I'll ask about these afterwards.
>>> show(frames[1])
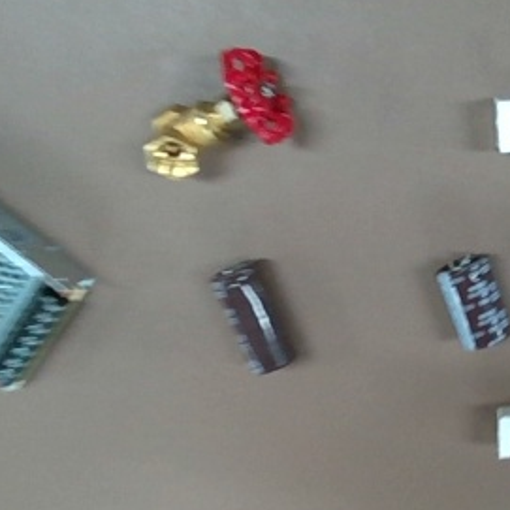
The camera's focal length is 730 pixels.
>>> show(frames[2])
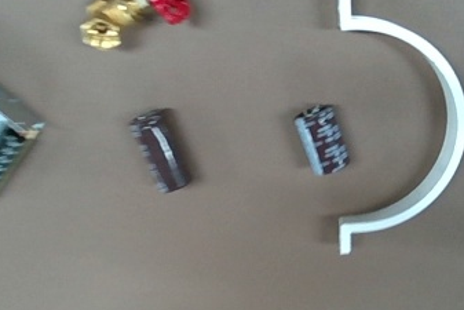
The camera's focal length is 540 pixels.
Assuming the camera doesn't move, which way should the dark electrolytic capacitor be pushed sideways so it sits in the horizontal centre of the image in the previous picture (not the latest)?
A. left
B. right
A

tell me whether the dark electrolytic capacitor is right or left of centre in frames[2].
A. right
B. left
A

